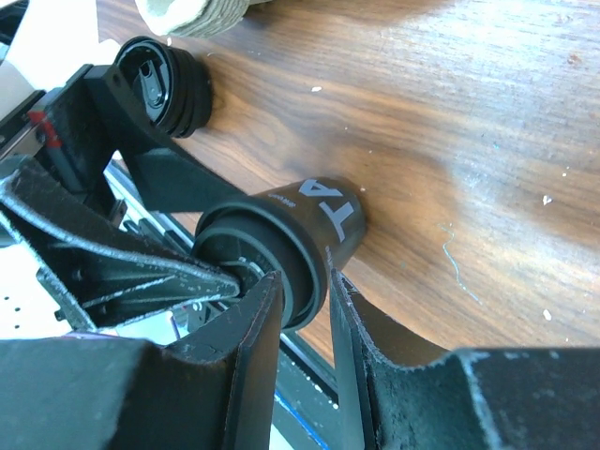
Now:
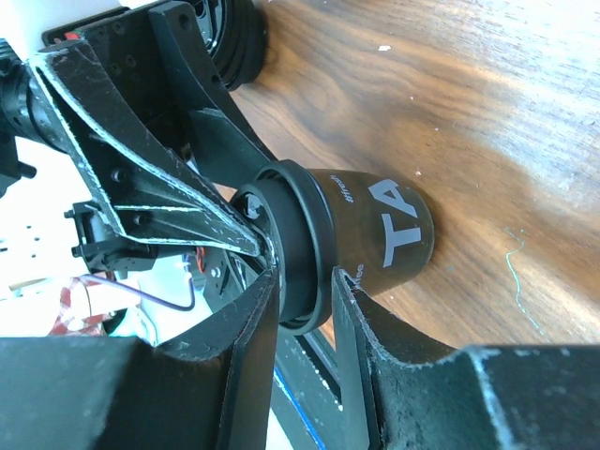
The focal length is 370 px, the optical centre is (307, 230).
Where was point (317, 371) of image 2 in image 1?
[308, 378]
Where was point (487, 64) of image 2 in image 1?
[398, 96]
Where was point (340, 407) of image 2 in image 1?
[335, 406]
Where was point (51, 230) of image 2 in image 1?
[29, 294]
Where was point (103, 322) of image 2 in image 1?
hidden
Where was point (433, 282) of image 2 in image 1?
[392, 278]
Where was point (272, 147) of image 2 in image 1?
[232, 182]
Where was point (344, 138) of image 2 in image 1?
[295, 167]
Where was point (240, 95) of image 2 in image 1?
[195, 139]
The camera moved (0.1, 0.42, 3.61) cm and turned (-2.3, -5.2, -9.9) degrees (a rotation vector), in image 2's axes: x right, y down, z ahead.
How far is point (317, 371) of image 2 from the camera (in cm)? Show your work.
In image 1: (308, 378)
Lens distortion: small
Corrected for the turn = (308, 378) rotated by (2.3, 5.2, 9.9) degrees = (317, 362)
Disparity in y = 362 - 371 = -9 px, too small to triangulate
Depth by eye ≈ 34.5 cm
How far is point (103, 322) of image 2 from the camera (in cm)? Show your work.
In image 1: hidden, so can't triangulate
Depth by eye ≈ 110.8 cm
